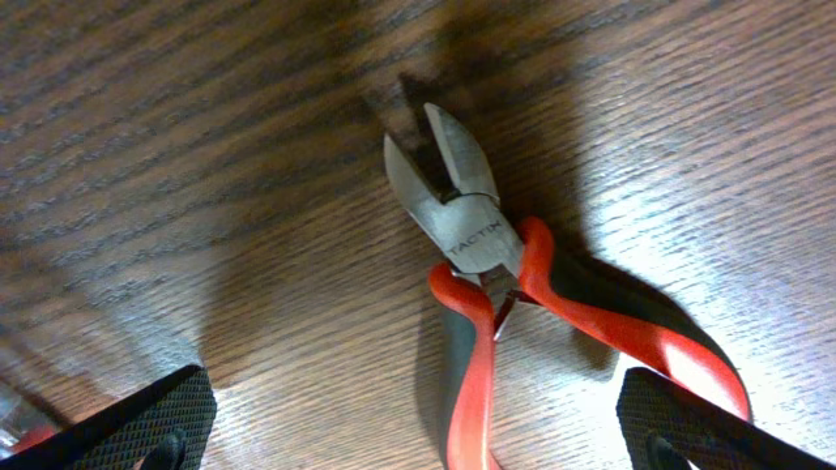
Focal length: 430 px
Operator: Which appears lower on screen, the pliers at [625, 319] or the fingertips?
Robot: the fingertips
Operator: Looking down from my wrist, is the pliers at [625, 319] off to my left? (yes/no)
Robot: no
